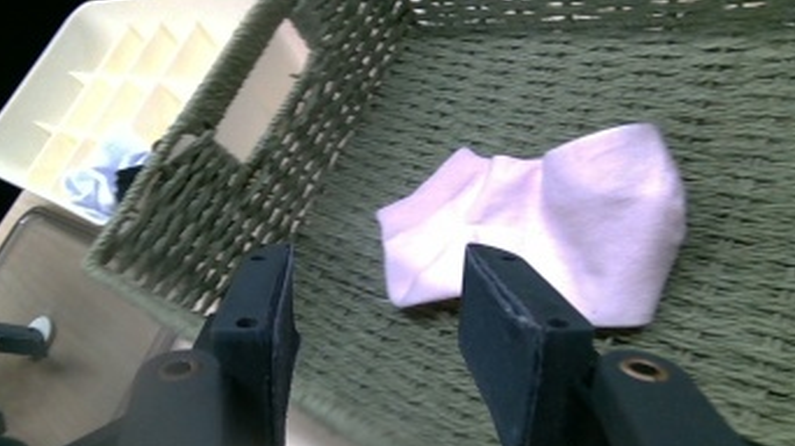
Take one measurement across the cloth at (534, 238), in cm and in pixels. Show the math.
Physical span ≈ 13.5 cm
Edge pixels: (387, 258), (685, 218)
Span in pixels = √((685 − 387)² + (258 − 218)²) = 301 px
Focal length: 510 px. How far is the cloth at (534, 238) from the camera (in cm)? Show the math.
Distance = focal length × physical span / span in pixels = 510 × 13.5 / 301 = 22.9 cm
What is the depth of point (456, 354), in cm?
24.0
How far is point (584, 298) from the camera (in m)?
0.214
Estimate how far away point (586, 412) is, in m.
0.071
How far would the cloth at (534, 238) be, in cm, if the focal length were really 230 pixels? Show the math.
Distance = focal length × physical span / span in pixels = 230 × 13.5 / 301 = 10.3 cm
